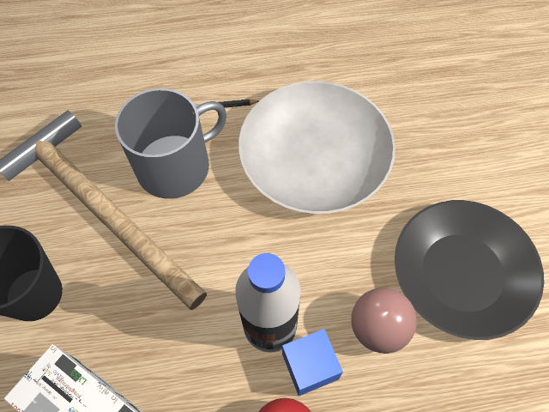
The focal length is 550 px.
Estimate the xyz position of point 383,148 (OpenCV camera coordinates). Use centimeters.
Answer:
(13.4, -7.0, 67.2)

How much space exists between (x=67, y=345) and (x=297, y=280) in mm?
275

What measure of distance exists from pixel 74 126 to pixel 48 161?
5.9 cm

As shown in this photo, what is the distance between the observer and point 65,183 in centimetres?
66.1

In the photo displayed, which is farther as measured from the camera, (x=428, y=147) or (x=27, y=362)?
(x=428, y=147)

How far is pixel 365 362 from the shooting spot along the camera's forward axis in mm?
582

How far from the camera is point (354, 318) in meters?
0.558

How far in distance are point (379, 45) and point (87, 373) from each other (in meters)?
0.567

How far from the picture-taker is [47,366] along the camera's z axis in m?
0.506

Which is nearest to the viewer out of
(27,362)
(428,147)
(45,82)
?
(27,362)

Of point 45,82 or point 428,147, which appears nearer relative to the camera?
point 428,147

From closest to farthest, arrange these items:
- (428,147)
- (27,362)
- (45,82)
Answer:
(27,362), (428,147), (45,82)

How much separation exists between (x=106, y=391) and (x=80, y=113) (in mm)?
386

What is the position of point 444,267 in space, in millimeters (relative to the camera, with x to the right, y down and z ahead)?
(194, 70, 624)

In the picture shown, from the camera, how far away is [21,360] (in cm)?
58.7

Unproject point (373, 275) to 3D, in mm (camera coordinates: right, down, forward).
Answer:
(113, 79, 625)

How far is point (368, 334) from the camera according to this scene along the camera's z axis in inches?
21.36

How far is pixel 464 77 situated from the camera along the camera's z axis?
75.0 centimetres

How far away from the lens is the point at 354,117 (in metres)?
0.703

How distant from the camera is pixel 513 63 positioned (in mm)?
760

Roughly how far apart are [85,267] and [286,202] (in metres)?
0.241

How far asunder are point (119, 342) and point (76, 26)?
469 millimetres

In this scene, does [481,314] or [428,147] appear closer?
[481,314]
